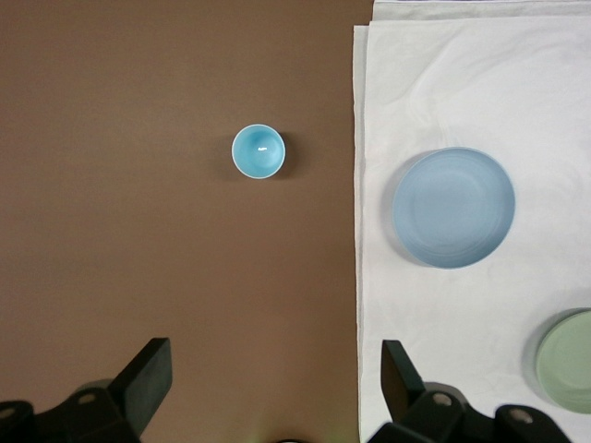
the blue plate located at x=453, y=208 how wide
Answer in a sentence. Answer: The estimated width of the blue plate located at x=453, y=208 is 19.9cm.
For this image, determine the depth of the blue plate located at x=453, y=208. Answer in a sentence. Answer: The camera sees the blue plate located at x=453, y=208 at a depth of 58.5cm.
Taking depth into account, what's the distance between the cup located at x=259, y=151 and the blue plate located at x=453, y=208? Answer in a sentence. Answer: The distance separating the cup located at x=259, y=151 and the blue plate located at x=453, y=208 is roughly 33.2cm.
